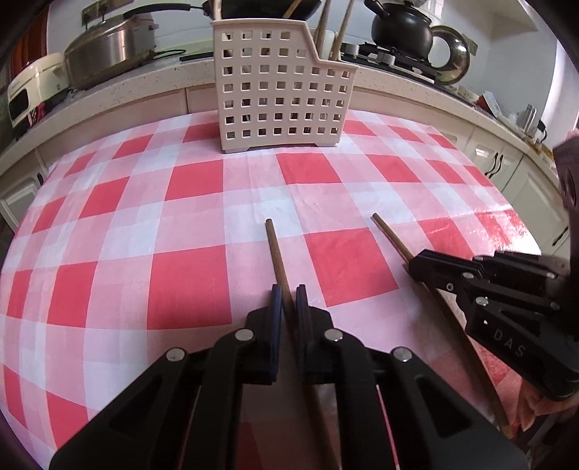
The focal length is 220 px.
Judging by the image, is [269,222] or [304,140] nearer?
[269,222]

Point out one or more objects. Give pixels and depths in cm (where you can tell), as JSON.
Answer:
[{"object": "white perforated utensil basket", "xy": [280, 84], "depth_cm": 18.0}, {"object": "red-and-white checked cloth", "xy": [180, 235], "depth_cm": 15.3}, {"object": "wooden chopstick", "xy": [274, 249], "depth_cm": 15.2}, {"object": "white appliance", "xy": [32, 86]}, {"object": "steel ring-shaped kettle", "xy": [452, 54]}, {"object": "black kettle", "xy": [402, 30]}]

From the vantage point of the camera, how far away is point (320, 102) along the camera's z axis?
0.664 feet

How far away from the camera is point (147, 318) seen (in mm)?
112

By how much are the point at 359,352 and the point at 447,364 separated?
0.322ft

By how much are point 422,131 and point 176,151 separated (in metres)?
0.452

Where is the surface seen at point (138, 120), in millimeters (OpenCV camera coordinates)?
(-256, -200, 279)

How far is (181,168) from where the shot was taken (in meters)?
0.208

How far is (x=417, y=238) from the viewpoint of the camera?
17.1 cm

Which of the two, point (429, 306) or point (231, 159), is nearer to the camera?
point (429, 306)

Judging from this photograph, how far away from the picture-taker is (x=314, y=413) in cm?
8.9

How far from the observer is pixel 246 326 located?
91mm

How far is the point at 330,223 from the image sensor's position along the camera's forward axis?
0.563 ft

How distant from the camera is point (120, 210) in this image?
165mm

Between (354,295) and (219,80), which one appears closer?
(354,295)

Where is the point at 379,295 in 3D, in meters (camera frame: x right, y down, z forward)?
(0.060, 0.038, 0.136)

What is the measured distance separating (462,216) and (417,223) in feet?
0.274

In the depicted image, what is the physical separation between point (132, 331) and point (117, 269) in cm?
5.2
